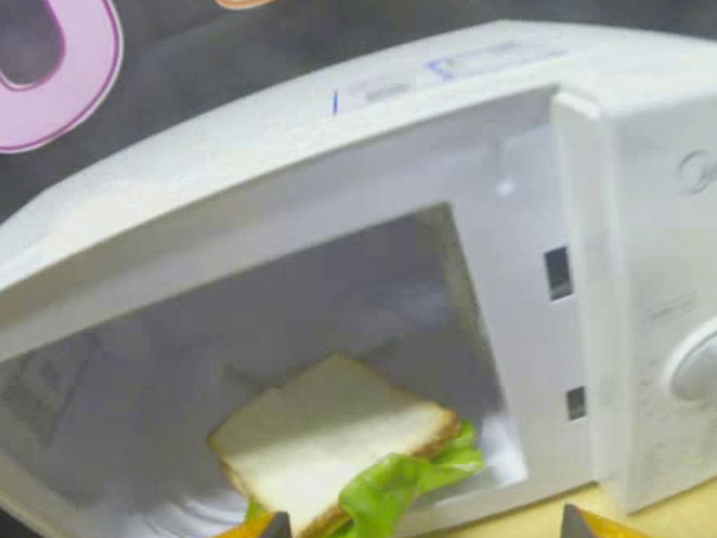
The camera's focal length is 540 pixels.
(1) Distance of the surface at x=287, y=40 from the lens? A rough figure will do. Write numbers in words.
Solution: Forty-seven centimetres
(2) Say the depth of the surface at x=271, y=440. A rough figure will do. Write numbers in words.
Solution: Twenty-eight centimetres
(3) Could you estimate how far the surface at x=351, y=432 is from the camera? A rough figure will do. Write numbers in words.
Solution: Twenty-seven centimetres
